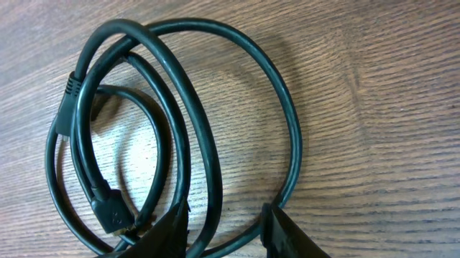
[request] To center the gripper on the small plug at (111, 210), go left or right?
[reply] Left.
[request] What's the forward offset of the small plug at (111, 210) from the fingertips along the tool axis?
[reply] 0.8 inches.
